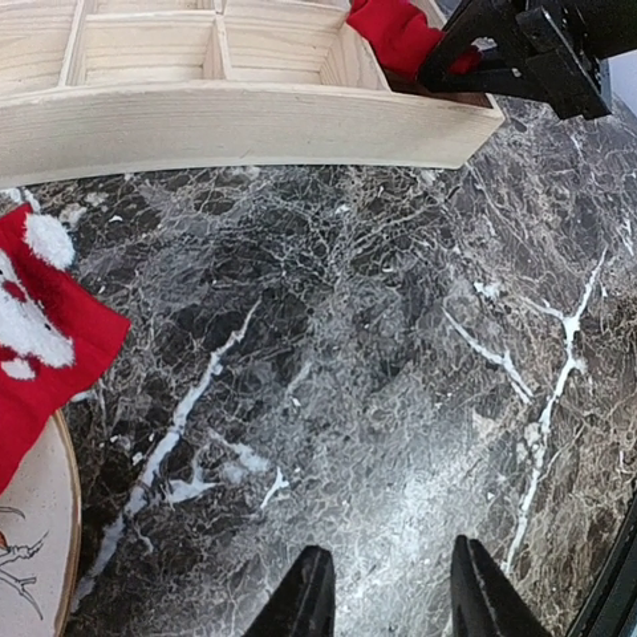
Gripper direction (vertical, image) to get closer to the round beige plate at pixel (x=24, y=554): down.
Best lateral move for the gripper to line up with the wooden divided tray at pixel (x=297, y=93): left.
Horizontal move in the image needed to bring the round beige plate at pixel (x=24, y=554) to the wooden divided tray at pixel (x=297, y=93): right.
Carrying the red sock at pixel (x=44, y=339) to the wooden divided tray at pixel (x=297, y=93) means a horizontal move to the right in the frame.
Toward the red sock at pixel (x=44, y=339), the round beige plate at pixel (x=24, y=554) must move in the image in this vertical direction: up.
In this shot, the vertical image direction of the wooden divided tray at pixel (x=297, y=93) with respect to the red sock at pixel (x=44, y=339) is up.
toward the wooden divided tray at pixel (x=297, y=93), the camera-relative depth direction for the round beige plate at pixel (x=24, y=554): farther
